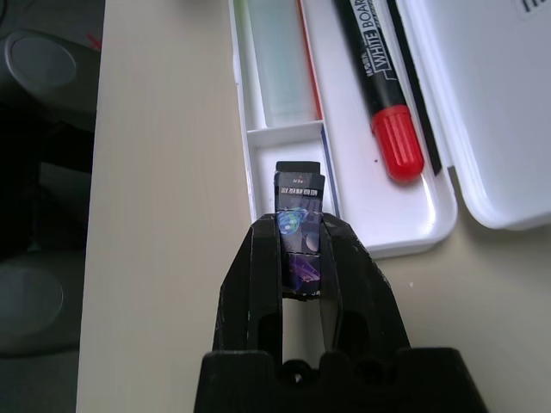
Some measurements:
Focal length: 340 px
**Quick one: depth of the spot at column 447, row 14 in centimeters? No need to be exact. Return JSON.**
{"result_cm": 15}

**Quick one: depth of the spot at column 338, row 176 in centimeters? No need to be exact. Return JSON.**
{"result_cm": 16}

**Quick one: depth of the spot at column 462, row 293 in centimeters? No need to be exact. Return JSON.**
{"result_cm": 14}

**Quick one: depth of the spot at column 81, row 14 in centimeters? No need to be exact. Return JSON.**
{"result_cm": 112}

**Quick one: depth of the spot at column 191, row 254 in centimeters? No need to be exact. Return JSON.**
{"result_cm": 15}

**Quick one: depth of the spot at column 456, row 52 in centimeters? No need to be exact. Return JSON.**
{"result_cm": 15}

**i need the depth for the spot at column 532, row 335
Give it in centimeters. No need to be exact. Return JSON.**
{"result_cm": 13}

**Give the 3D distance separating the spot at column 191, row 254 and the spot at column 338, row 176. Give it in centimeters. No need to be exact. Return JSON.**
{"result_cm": 8}

